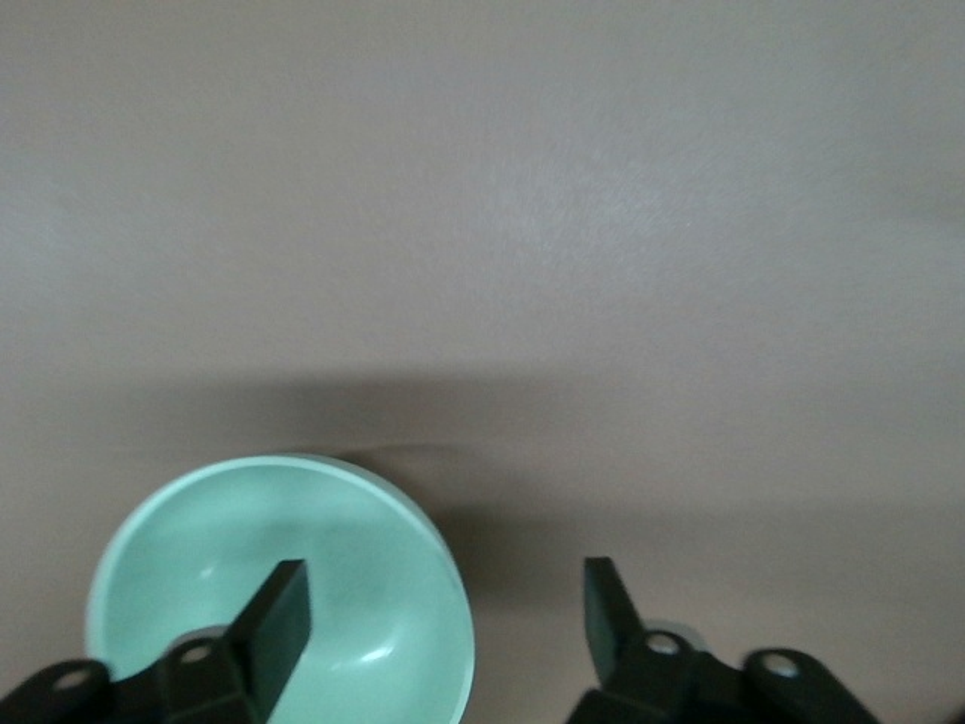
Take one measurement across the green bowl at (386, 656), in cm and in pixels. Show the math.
True size ≈ 13.4 cm
Edges: (92, 589), (463, 589)
Apparent size = 463 - 92 = 371 px
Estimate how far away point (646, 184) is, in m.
0.228
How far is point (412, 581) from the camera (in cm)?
23.7
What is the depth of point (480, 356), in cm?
23.8
